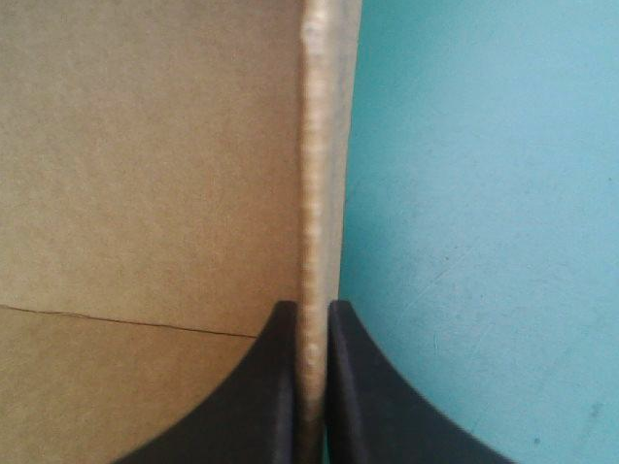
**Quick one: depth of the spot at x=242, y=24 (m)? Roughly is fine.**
0.16 m, roughly.

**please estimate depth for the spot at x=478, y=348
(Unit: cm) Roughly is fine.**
I'd say 30 cm.

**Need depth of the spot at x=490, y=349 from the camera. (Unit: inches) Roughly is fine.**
About 12 in from the camera.

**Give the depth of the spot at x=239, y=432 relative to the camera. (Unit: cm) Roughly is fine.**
7 cm from the camera.

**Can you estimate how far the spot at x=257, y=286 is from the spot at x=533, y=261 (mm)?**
approx 206 mm

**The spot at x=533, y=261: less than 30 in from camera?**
yes

